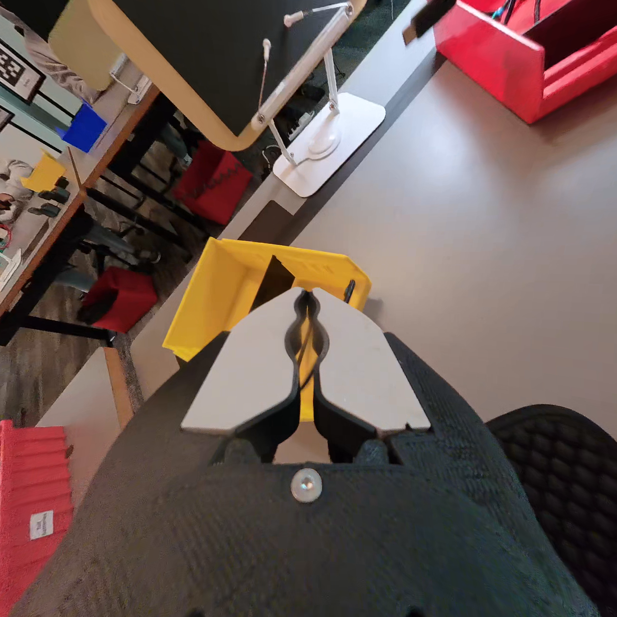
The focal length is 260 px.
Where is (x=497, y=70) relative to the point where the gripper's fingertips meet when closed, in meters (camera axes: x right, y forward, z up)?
(0.261, 0.212, 0.319)

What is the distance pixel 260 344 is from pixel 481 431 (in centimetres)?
6.7

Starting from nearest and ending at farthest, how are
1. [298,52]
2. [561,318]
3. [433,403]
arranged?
[433,403] → [561,318] → [298,52]

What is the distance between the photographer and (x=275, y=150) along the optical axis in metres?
1.765

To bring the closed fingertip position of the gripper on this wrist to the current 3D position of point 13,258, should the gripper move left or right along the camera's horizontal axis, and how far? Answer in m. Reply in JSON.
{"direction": "left", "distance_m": 1.653}

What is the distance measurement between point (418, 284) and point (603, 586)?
0.318 meters

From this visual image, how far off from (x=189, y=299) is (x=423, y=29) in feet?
1.550

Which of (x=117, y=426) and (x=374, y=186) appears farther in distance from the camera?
(x=117, y=426)

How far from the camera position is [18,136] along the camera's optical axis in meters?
2.006

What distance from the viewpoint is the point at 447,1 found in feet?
0.876

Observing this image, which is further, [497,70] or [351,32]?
[351,32]

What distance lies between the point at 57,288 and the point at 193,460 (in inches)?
162.91

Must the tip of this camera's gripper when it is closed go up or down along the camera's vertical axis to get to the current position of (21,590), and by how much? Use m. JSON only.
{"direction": "down", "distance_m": 0.425}

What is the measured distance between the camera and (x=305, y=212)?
0.519 metres

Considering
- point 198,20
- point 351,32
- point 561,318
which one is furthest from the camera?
point 351,32

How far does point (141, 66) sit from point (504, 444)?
2.047ft

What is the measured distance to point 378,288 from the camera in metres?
0.400

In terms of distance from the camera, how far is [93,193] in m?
1.548

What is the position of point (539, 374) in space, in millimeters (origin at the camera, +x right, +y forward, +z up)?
(251, 282, -72)

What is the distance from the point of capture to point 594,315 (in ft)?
0.902

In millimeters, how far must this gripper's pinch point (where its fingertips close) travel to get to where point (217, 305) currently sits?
405

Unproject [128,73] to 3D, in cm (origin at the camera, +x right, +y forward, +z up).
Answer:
(-89.3, 128.6, 116.8)

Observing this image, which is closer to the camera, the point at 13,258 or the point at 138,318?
the point at 13,258

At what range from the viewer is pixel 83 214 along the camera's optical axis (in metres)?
1.399

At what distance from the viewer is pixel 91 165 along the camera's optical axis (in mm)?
1259

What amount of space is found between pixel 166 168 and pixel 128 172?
1388mm

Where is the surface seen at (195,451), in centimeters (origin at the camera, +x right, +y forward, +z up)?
(-2.6, 5.9, -3.3)
